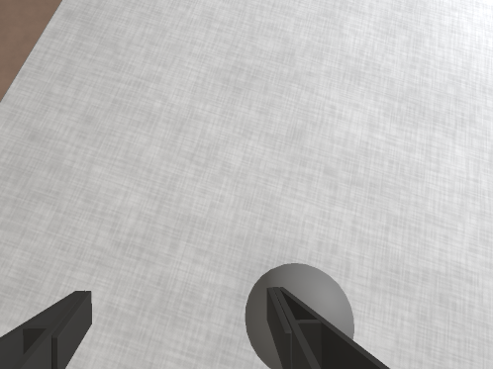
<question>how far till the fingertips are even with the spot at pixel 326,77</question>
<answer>Roughly 226 mm</answer>
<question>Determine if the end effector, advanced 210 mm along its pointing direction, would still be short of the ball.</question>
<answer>No</answer>
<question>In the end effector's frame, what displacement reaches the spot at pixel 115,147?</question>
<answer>Left: 63 mm, then up: 49 mm, then forward: 181 mm</answer>
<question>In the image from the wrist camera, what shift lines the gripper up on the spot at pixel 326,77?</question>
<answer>Right: 120 mm, then up: 112 mm</answer>
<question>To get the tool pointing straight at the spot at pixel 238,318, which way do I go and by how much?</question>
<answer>Right: 32 mm, then down: 69 mm</answer>
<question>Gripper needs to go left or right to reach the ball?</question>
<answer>Right</answer>
